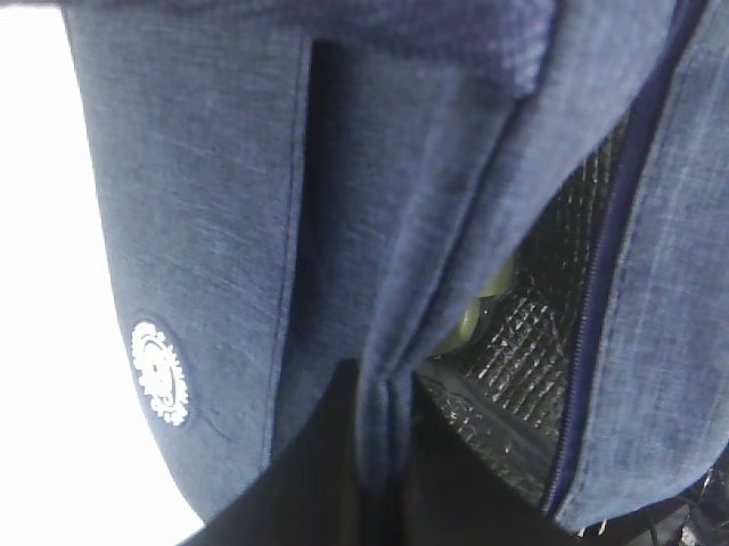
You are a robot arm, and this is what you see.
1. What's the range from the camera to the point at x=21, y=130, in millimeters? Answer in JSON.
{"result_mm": 243}
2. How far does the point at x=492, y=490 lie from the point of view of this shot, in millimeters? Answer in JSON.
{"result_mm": 73}
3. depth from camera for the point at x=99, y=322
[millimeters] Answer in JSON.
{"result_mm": 279}
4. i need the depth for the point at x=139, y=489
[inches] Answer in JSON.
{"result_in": 12.3}
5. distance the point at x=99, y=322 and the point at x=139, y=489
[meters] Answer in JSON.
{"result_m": 0.102}
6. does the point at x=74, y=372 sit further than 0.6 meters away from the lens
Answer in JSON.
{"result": false}
